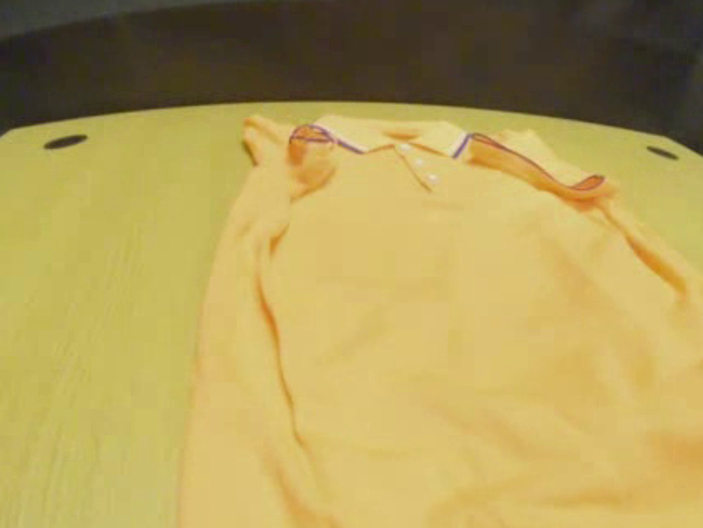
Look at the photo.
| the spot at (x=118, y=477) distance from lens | 17.9 centimetres |
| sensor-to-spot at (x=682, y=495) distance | 18.2 centimetres |
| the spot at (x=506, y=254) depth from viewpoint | 36.9 centimetres |
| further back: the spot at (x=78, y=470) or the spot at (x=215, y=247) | The spot at (x=215, y=247) |
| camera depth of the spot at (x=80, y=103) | 74.2 centimetres |
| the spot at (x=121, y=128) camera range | 66.5 centimetres |
